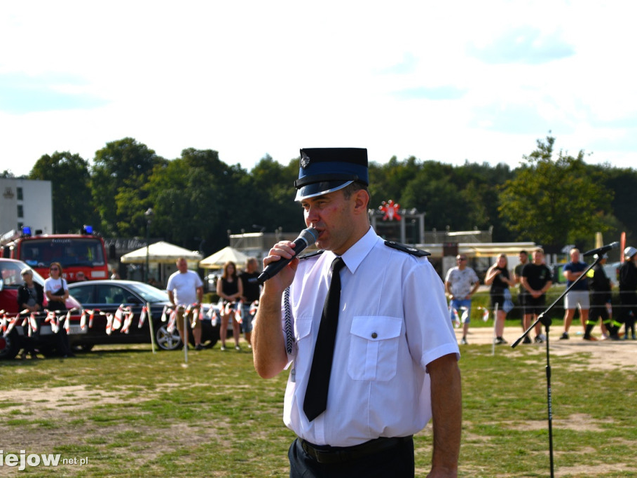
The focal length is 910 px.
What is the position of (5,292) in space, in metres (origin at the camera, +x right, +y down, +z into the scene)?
(-6.23, 1.07, 18.23)

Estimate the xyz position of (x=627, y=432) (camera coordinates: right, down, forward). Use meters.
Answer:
(2.95, 1.85, 8.72)

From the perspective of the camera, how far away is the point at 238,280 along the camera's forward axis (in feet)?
60.4

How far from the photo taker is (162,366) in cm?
1511

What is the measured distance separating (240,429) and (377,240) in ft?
19.9

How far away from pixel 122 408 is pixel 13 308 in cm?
861

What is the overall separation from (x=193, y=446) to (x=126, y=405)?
2.74 m

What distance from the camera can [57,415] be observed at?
9974mm

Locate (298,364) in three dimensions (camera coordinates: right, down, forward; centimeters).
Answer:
(-7, 47, 338)

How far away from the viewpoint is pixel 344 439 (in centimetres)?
319

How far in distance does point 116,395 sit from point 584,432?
5.82 metres

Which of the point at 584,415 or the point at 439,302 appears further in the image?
the point at 584,415

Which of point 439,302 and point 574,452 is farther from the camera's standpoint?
point 574,452

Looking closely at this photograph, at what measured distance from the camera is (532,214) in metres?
47.4

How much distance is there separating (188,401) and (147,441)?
257 centimetres

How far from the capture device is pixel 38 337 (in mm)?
17307

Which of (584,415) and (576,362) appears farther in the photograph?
(576,362)

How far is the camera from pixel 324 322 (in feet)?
10.8

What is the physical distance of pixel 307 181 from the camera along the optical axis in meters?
3.43

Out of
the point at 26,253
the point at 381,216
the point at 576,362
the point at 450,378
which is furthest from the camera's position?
the point at 381,216

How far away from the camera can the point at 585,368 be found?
13672 millimetres

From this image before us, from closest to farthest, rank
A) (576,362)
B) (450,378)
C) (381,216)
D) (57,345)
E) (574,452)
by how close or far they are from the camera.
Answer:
(450,378)
(574,452)
(576,362)
(57,345)
(381,216)

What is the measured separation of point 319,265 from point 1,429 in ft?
21.8
